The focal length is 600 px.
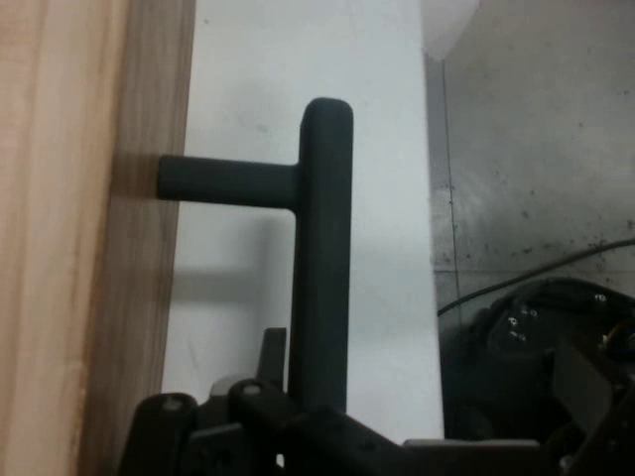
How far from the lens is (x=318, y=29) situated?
0.876 ft

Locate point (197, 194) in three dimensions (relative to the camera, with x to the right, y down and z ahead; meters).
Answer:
(-0.030, -0.011, 0.149)

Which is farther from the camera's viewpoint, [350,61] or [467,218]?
[467,218]

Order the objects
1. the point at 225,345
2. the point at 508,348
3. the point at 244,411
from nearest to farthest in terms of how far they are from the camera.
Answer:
1. the point at 244,411
2. the point at 225,345
3. the point at 508,348

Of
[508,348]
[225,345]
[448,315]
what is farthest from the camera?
[448,315]

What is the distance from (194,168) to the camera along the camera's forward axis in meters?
0.15

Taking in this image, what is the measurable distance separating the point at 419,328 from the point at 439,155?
2.292 ft

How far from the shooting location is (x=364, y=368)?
238 mm

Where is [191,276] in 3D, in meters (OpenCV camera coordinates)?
(-0.050, 0.015, 0.238)

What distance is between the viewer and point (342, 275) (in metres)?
0.15

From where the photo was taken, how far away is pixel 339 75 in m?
0.26

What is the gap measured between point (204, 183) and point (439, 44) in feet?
2.83

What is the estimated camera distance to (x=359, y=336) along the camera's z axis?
0.24 m

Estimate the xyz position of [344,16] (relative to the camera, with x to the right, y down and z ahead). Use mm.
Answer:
(12, -99, 270)

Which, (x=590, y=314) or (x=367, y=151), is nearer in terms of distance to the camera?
(x=367, y=151)

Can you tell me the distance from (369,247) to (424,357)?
0.05 metres

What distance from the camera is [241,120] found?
25.4 cm

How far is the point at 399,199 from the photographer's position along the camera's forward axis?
254mm

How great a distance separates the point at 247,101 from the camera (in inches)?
10.09

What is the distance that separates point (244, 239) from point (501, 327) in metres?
0.54

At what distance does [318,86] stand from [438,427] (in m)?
0.15

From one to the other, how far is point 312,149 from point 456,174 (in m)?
0.79

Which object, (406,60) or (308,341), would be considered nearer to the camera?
(308,341)
